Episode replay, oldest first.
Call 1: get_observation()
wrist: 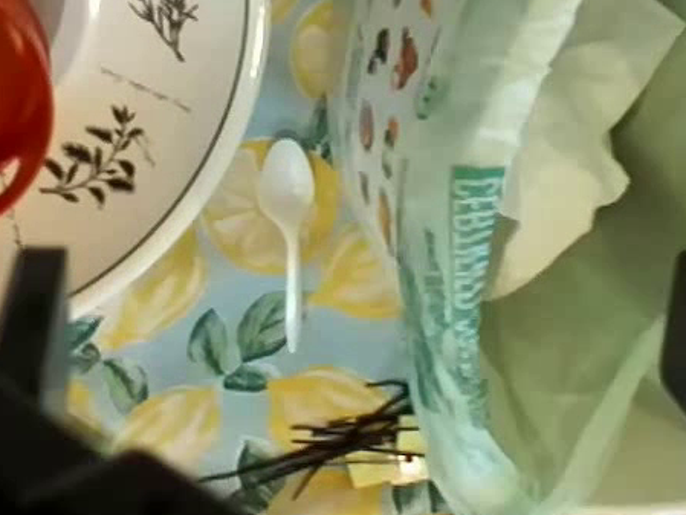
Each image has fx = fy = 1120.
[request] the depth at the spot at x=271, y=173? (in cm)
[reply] 58.5 centimetres
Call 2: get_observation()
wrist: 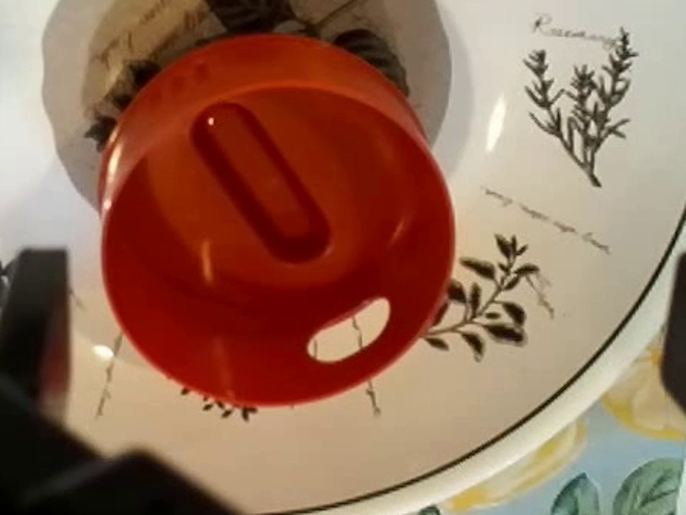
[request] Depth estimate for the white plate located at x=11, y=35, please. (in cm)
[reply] 39.1 centimetres
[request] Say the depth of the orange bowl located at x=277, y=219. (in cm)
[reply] 43.1 centimetres
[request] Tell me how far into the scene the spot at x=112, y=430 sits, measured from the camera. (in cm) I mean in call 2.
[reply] 44.7 centimetres
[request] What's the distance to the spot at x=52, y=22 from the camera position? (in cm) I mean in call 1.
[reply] 49.9 centimetres
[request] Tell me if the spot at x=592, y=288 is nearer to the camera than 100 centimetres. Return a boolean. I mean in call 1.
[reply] True
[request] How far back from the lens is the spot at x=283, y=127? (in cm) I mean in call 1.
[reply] 57.8 centimetres
